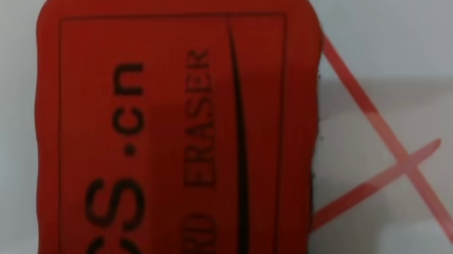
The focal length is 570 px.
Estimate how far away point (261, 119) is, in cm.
9.9
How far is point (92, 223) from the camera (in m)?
0.103
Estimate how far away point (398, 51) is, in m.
0.117
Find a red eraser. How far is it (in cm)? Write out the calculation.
Pixel: (177, 111)
Edges: (39, 175), (310, 175)
Apparent size = 310 - 39 = 271 px
Real size ≈ 4.8 cm
Depth = focal length * real size / apparent size = 570 * 4.8 / 271 = 10.1 cm
